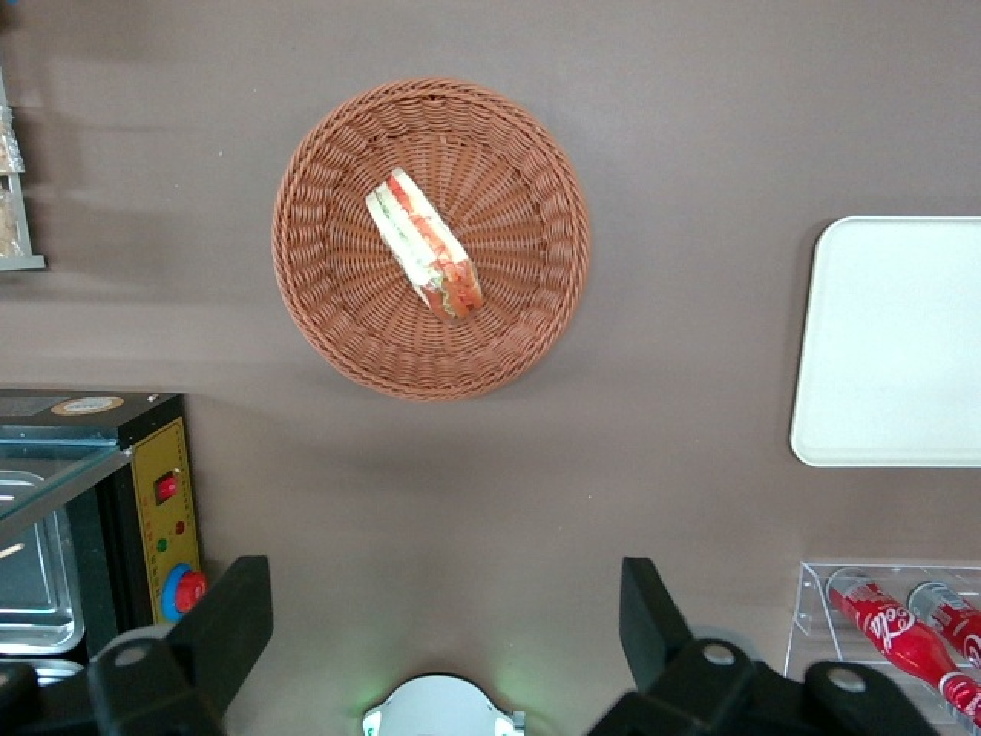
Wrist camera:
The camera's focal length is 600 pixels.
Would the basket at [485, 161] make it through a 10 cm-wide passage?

No.

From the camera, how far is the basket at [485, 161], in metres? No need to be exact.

0.58 m.

